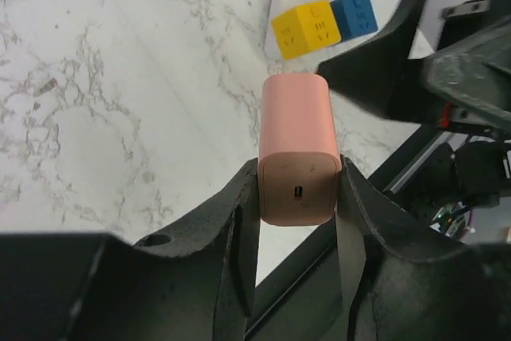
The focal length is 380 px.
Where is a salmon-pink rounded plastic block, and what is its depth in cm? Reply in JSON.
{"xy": [296, 138], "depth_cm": 12.6}
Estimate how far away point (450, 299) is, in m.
0.044
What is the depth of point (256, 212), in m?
0.130
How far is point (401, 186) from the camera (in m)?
0.592
